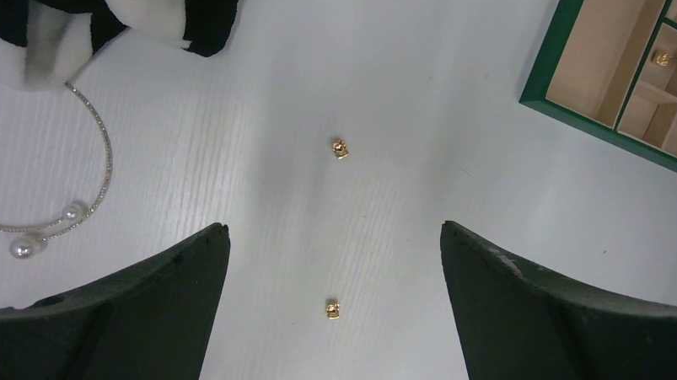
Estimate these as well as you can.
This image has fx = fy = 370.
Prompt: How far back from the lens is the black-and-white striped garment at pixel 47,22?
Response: about 20.7 cm

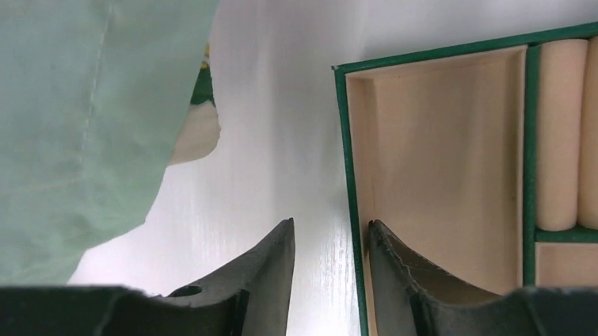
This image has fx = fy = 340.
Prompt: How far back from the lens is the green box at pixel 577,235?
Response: about 11.6 cm

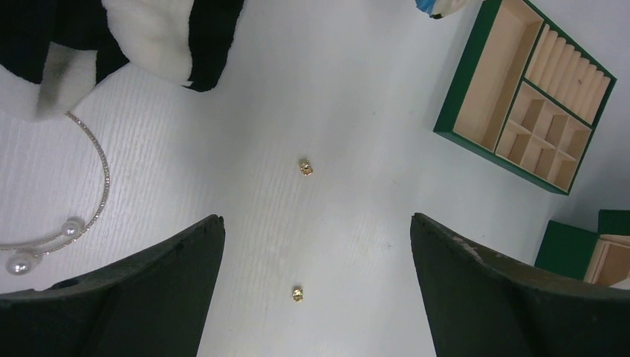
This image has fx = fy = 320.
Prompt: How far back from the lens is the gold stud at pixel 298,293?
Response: about 30.4 cm

